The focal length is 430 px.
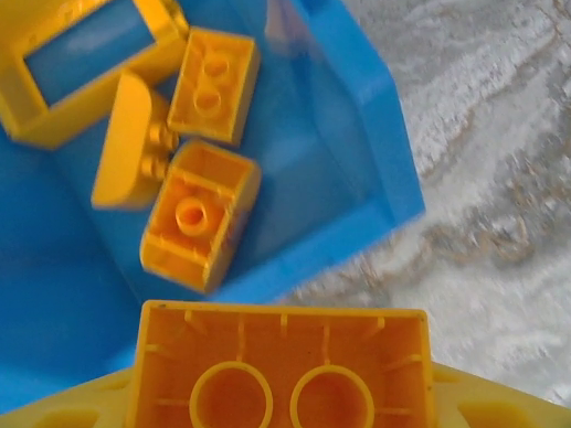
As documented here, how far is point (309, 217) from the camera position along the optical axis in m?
0.216

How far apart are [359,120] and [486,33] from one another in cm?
14.0

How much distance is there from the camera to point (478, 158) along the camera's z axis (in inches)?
8.32

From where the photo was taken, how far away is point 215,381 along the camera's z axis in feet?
0.241

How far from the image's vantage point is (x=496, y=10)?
214 millimetres

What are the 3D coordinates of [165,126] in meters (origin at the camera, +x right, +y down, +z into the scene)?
(-0.057, -0.041, 0.203)

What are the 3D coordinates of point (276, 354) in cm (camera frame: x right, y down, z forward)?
(-0.2, 2.6, 7.9)

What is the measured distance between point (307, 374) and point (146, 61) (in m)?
0.178

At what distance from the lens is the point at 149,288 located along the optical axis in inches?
8.79

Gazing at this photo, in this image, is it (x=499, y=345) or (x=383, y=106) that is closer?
(x=383, y=106)

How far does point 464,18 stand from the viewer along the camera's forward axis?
0.706 ft

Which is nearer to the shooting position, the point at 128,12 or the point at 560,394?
the point at 560,394

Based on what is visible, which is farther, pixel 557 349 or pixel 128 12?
pixel 128 12

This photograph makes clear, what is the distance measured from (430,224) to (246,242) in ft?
0.299

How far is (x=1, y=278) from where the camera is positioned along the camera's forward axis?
0.150 meters

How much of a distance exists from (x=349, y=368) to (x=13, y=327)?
12.2 centimetres

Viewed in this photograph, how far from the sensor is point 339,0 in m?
0.109
